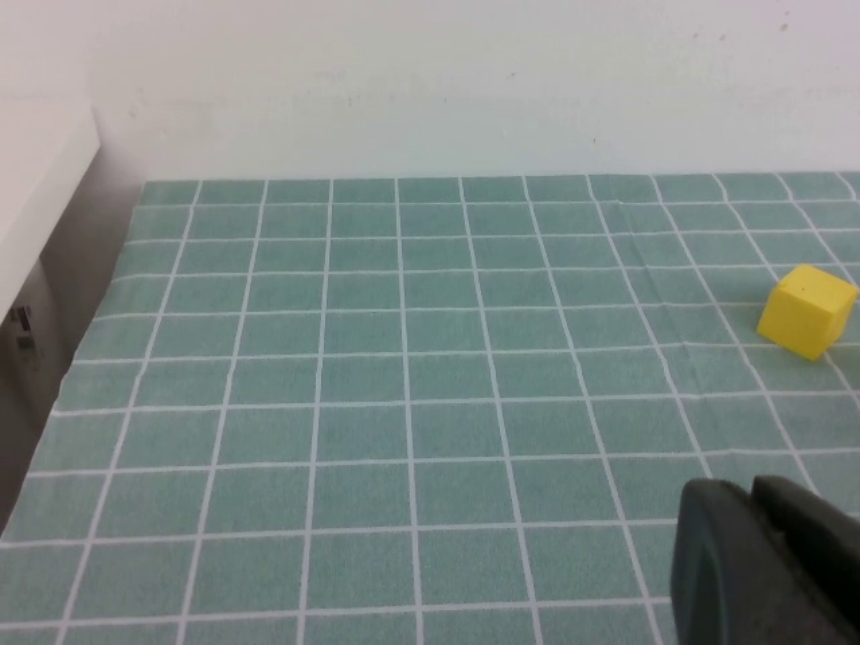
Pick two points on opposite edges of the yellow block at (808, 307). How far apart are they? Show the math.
True size: about 4.7 cm
Edge pixels: (788, 348), (826, 273)
Apparent size = sqrt((826 - 788)^2 + (348 - 273)^2) = 84 px
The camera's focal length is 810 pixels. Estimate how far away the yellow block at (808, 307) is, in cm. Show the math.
Depth = focal length * true size / apparent size = 810 * 4.7 / 84 = 45.3 cm
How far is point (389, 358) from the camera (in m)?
0.464
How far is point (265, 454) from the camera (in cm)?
40.4
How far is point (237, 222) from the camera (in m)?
0.572
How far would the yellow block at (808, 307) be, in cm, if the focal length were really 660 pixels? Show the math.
Depth = focal length * true size / apparent size = 660 * 4.7 / 84 = 36.9 cm
